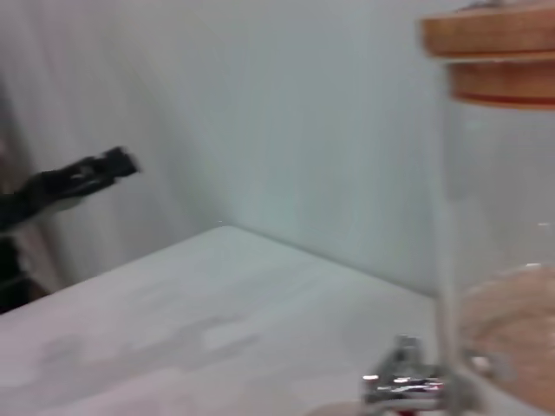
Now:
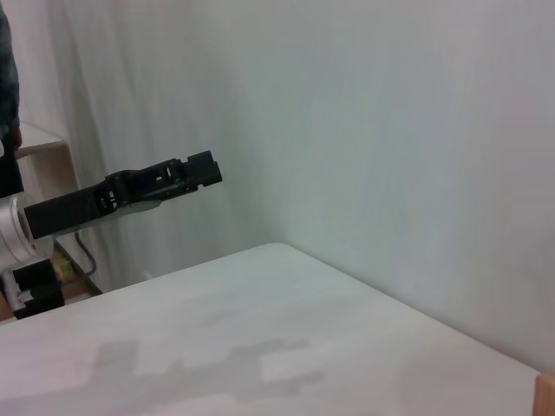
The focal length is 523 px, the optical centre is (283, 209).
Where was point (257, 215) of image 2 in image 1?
[201, 201]
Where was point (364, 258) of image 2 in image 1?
[303, 230]
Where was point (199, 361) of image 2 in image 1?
[156, 337]
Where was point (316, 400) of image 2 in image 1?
[266, 356]
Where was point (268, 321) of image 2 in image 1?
[219, 295]
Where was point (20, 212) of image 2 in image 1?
out of view
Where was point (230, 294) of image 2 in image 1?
[181, 276]
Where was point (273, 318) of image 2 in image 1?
[223, 292]
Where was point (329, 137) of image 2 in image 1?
[261, 121]
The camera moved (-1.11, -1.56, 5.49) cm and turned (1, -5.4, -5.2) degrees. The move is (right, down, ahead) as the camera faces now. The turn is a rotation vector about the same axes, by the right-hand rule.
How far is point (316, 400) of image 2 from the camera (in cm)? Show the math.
In image 1: (266, 356)
Lens distortion: small
With the camera's turn undone = (266, 356) rotated by (-1, 5.4, 5.2) degrees = (302, 366)
Parallax in y = 366 − 400 = -34 px
Pixels from centre = 366 − 209 = 157 px
Depth = (focal length × move down − pixels from centre × move ahead) ÷ parallax = (523 × (-1.56) − 157 × 5.49) ÷ (-34) = (-815.88 − 861.93) ÷ (-34) = -1677.81 ÷ (-34) = 49.3 cm
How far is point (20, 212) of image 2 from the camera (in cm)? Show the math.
In image 1: out of view, so can't triangulate
Depth by eye ≈ 37.5 cm
